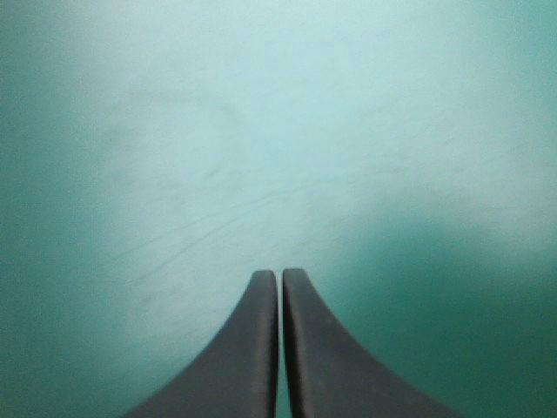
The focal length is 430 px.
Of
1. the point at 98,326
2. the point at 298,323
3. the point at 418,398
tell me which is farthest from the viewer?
the point at 98,326

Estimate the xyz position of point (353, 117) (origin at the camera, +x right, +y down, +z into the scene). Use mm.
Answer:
(62, -56, 340)

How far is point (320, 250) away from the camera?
0.960 ft

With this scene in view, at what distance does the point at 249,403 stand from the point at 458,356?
27.4cm

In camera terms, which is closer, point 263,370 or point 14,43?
point 263,370

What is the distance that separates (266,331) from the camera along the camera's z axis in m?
0.085

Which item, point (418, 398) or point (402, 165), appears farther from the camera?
point (402, 165)

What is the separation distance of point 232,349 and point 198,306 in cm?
18.8

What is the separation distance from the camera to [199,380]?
68mm

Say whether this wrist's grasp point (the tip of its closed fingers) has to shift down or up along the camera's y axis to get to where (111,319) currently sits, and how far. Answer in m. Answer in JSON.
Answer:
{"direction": "down", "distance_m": 0.042}

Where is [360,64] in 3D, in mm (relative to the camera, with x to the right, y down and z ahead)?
(72, -103, 361)

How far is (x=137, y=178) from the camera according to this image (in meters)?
0.276

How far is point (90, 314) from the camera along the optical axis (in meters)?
0.239

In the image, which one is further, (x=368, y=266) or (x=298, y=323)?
(x=368, y=266)

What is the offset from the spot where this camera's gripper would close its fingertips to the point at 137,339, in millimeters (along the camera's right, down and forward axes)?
(-78, 53, 121)

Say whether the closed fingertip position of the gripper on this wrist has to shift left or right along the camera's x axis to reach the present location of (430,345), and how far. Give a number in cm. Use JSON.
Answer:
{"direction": "right", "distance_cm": 10.1}

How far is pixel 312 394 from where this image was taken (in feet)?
0.208

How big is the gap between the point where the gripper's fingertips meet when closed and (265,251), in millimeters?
162

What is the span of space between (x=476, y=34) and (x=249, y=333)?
36.6 cm

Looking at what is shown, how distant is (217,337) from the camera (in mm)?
83

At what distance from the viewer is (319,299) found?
0.098 m

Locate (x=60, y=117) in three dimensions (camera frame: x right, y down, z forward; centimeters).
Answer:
(-13.7, -4.5, 27.8)

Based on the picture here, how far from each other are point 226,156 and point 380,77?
0.499 feet

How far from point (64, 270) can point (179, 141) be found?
10.7cm

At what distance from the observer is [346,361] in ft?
0.240

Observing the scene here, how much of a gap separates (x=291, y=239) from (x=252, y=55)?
0.150 metres

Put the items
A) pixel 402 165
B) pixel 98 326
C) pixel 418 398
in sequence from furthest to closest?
pixel 402 165 → pixel 98 326 → pixel 418 398
